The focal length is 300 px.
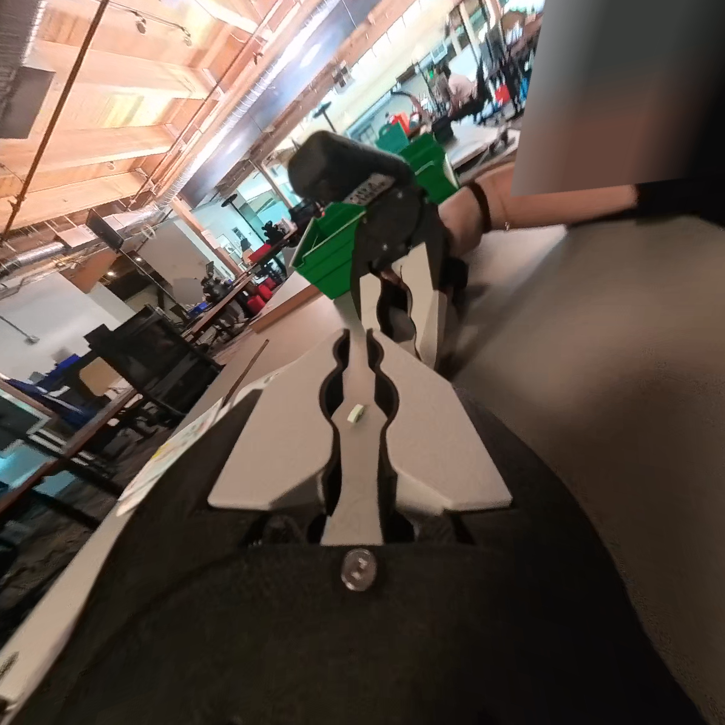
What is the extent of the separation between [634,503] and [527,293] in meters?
0.173

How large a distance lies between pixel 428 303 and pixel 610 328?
109 mm

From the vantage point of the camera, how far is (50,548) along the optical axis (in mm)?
2947

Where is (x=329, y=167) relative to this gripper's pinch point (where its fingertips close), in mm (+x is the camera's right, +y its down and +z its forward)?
(-21, -111, 45)

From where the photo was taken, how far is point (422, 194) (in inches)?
9.50

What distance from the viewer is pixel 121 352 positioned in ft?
5.794

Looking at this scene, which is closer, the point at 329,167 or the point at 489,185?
the point at 329,167

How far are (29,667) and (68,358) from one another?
420.6cm

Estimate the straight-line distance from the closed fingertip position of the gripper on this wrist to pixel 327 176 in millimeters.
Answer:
125

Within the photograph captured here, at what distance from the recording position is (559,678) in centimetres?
4.0

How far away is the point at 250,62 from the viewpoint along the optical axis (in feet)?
15.999

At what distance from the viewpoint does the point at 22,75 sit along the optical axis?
209.2cm

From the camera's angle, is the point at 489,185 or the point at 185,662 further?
the point at 489,185

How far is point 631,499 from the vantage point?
0.385 ft

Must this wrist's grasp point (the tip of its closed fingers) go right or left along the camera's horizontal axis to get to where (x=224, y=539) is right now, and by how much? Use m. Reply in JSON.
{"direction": "left", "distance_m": 0.026}

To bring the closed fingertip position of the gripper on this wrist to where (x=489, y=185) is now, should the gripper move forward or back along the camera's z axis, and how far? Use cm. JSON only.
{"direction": "forward", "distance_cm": 11.9}

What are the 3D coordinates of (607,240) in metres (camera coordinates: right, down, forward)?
(0.189, -0.094, 0.235)

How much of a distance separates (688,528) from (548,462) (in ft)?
0.157

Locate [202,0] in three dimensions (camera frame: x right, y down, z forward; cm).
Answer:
(-173.4, -392.4, 329.8)

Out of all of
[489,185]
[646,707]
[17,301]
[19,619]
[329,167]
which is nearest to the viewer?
[646,707]

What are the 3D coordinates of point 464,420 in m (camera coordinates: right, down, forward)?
(0.028, 0.016, 0.084)

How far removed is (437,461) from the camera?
0.073 m

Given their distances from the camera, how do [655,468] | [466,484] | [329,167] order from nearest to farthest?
1. [466,484]
2. [655,468]
3. [329,167]

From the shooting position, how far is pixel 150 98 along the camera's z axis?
4.671 meters

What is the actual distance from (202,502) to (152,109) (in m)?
7.159

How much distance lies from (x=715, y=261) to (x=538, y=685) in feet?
0.772

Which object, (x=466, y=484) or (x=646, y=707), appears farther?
(x=466, y=484)
